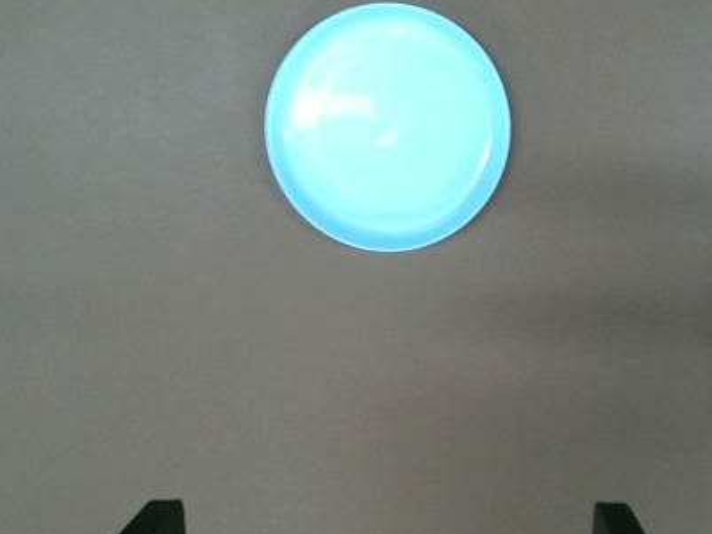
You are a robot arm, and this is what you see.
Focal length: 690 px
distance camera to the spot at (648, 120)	52.1 centimetres.
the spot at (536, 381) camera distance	56.9 centimetres.
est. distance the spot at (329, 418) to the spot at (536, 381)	17.9 centimetres.
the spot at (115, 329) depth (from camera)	60.2 centimetres.
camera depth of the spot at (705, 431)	56.0 centimetres.
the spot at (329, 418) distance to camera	59.5 centimetres.
